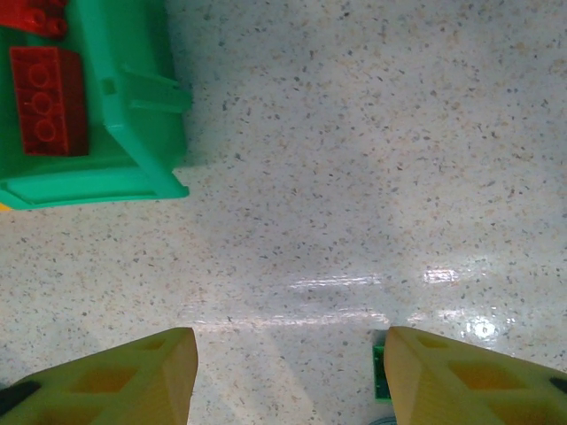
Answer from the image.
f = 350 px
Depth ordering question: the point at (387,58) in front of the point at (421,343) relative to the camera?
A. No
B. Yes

A. No

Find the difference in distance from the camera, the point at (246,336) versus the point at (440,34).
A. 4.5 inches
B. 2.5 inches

B. 2.5 inches

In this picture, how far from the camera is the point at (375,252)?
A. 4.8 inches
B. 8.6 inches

B. 8.6 inches

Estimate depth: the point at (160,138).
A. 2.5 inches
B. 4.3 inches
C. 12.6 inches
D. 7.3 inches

D. 7.3 inches

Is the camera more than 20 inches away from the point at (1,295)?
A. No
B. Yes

A. No

